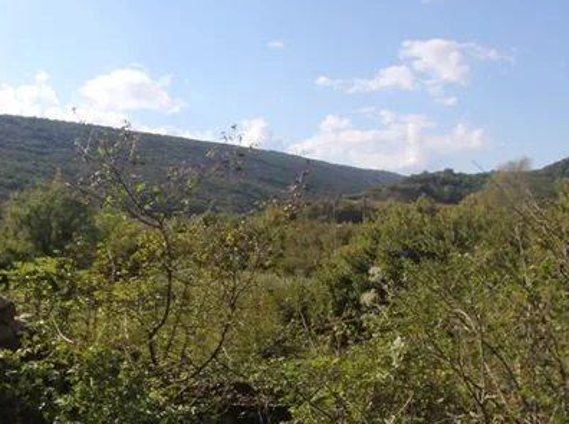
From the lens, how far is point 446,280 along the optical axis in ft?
17.7

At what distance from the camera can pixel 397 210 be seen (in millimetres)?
16232

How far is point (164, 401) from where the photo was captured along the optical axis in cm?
428

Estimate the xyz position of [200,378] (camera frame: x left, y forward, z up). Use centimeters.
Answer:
(67, 487, -132)

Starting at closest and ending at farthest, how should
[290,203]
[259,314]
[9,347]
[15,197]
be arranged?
[9,347], [290,203], [259,314], [15,197]

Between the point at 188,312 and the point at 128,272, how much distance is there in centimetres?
74

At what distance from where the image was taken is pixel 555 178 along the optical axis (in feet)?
46.0

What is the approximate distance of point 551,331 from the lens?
334cm

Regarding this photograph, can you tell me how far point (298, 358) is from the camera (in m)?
5.33

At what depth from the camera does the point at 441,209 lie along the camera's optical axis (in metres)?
16.9

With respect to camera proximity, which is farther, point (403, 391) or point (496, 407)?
point (403, 391)

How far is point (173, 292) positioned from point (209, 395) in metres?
0.94

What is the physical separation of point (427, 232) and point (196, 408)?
6267 millimetres

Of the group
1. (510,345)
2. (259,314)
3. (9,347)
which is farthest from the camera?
(259,314)

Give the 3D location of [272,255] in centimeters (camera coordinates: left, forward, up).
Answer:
(13, 567, -39)

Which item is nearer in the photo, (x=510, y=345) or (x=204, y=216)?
(x=510, y=345)

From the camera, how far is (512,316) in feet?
13.7

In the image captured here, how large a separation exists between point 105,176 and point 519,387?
3.13 m

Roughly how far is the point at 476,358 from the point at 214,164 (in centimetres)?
241

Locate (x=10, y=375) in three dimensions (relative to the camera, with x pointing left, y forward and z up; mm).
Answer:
(1894, 4049, -1142)

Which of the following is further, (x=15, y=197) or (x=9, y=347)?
(x=15, y=197)

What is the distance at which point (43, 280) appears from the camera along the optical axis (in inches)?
184

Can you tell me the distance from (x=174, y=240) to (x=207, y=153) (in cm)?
80
